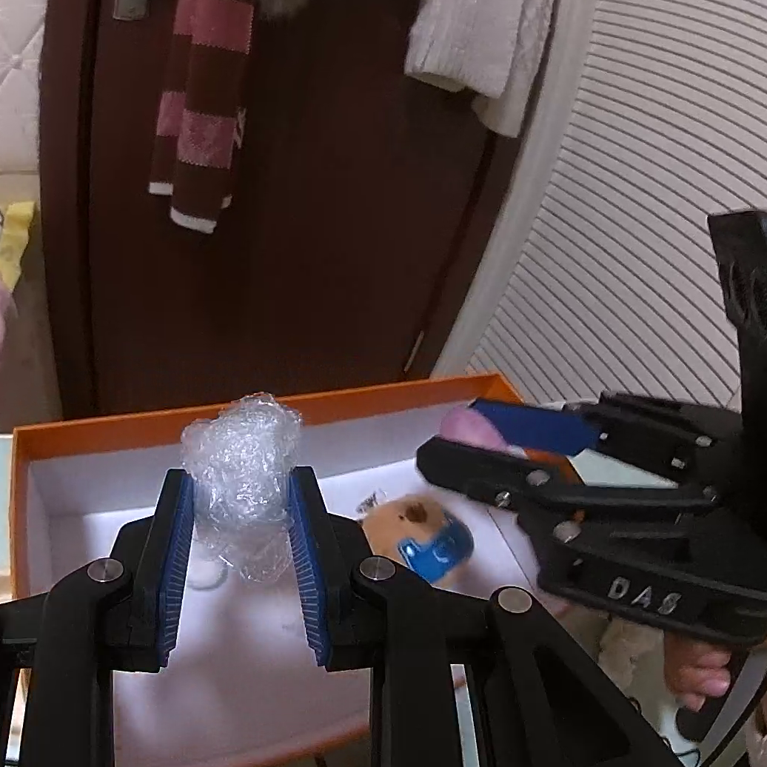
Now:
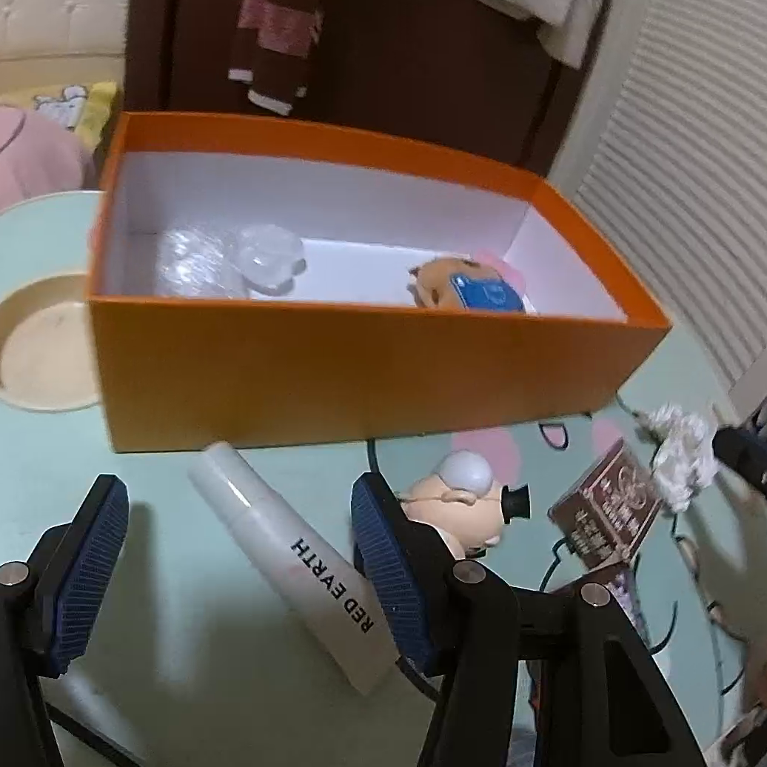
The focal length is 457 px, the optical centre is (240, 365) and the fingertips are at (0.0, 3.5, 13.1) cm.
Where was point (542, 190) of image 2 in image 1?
[490, 388]
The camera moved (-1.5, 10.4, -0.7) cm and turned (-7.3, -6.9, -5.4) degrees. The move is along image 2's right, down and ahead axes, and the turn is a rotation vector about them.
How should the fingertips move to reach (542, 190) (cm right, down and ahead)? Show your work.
Same point in image 1: (490, 388)
Lens distortion: too large to triangulate
Estimated depth ≈ 21.4 cm
Right of the camera ≈ 18.0 cm
Down from the camera ≈ -10.4 cm
Offset = (right, down, depth) - fingertips = (18.0, -10.4, 21.4) - (0.0, 3.5, 13.1) = (18.0, -13.9, 8.3) cm
Would the fingertips close on that exact spot? no
